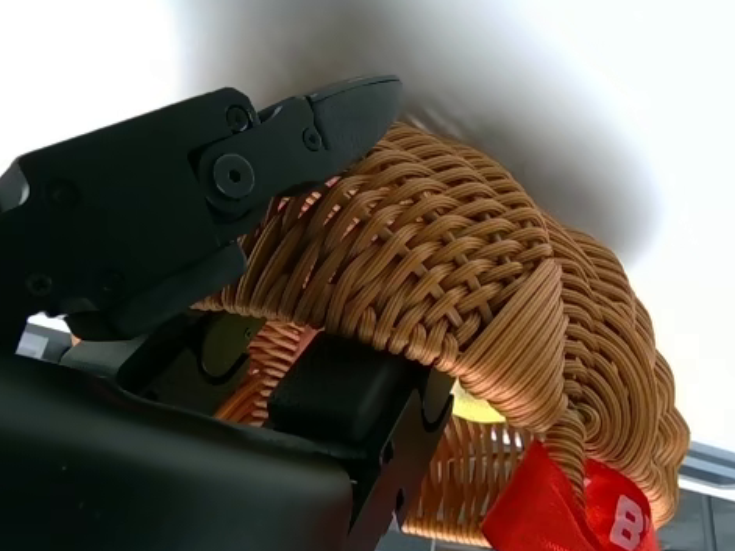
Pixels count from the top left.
Give me the difference in range between point (x=306, y=2) and the weave located at (x=475, y=284), the first being farther.
Answer:
around 3.1 centimetres
What's nearer the camera in this picture, point (x=409, y=231) or point (x=351, y=64)?
Answer:
point (x=409, y=231)
the depth at point (x=261, y=272)?
Answer:
around 12.0 centimetres
In terms of distance to the camera, which is greater: point (x=548, y=266) or point (x=72, y=47)?
Answer:
point (x=72, y=47)
Tell me if point (x=164, y=35) is nearer to the camera than 10 centimetres. (yes/no)
Answer:
no
How far off is the weave located at (x=475, y=284) from point (x=306, y=2)?
Answer:
around 8.4 centimetres
Q: distance between point (x=548, y=266) and point (x=164, y=35)?
Answer:
around 12.1 centimetres
